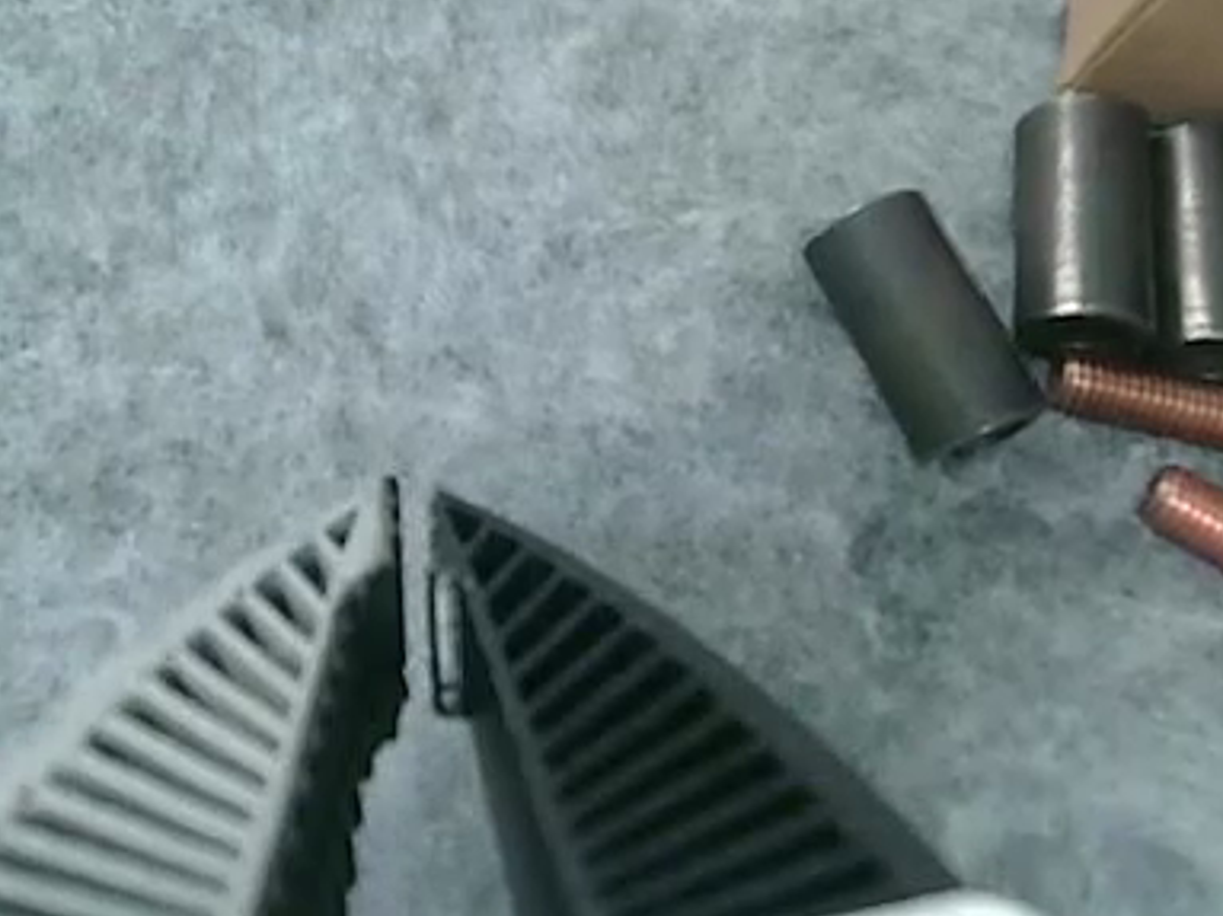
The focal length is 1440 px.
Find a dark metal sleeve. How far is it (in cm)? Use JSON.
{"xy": [953, 384], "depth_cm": 16.9}
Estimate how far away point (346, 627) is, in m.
0.115
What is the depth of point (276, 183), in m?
0.188
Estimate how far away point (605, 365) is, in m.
0.185
